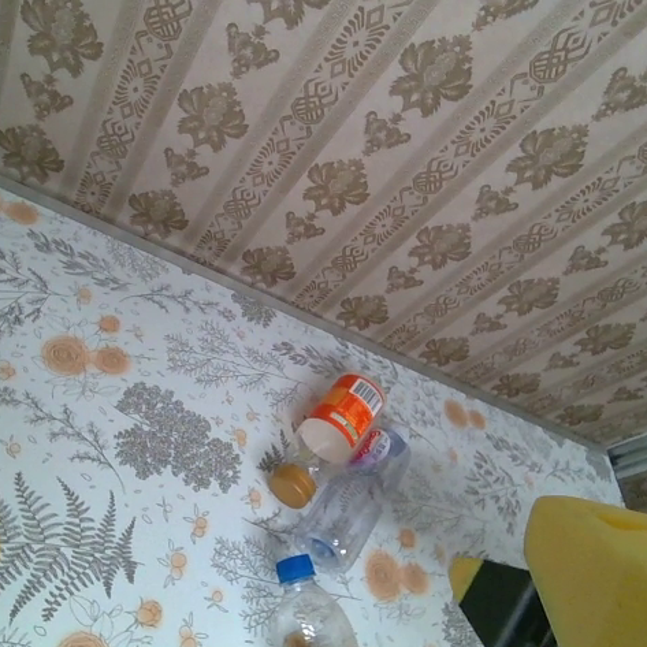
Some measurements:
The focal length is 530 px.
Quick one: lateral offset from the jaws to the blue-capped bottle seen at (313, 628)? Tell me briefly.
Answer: From here, 50 millimetres to the right.
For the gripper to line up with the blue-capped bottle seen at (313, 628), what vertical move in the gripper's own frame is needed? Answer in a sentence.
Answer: Jog 336 millimetres down.
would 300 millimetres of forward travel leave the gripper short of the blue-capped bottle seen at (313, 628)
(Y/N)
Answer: N
